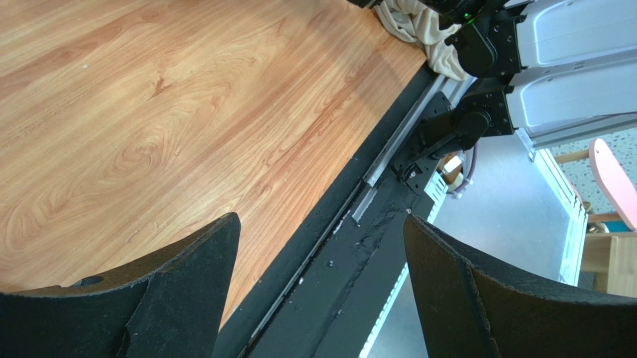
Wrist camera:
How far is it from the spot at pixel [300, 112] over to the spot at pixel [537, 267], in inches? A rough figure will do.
23 in.
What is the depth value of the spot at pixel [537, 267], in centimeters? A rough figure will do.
65 cm.
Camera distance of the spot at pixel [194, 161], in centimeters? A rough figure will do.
32 cm.
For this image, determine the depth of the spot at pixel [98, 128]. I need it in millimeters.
278 mm.
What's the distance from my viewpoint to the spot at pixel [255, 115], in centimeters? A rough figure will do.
36 cm.
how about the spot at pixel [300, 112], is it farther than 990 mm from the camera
No.
